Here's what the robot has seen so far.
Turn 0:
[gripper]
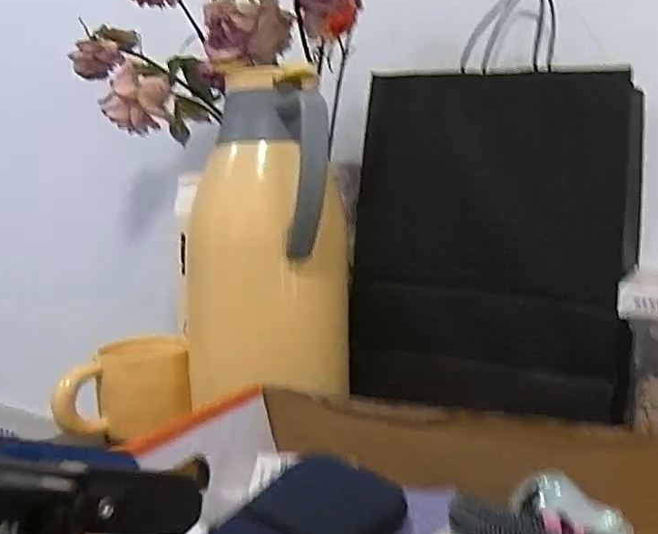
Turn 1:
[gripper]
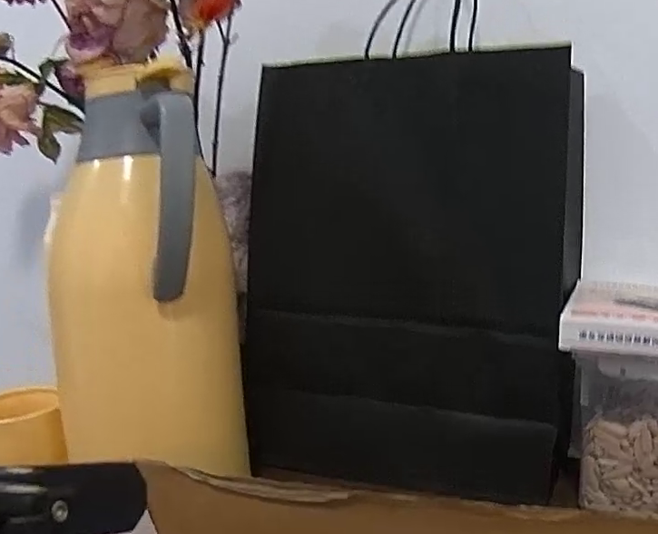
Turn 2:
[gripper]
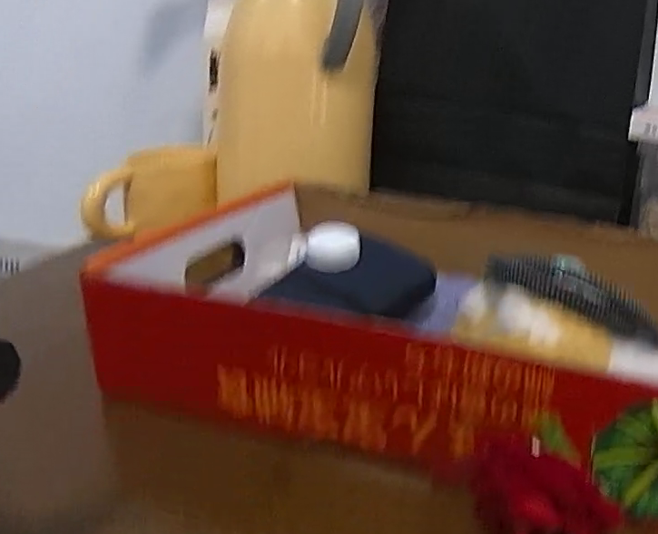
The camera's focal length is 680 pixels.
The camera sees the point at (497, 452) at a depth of 22.4 centimeters.
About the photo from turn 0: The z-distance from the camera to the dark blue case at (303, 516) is 30.7 centimeters.
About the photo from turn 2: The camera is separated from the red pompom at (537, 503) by 21.1 centimeters.
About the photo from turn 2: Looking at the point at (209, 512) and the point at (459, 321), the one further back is the point at (459, 321).
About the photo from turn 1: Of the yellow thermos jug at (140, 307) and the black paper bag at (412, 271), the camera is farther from the black paper bag.
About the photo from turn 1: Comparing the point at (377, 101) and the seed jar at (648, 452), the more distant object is the point at (377, 101).
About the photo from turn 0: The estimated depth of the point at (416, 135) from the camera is 61.2 centimeters.
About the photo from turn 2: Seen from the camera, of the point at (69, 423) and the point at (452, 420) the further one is the point at (69, 423).
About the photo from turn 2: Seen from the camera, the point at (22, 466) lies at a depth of 29.2 centimeters.
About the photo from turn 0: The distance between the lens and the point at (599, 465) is 37.3 centimeters.
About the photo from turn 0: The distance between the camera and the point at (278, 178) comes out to 52.6 centimeters.
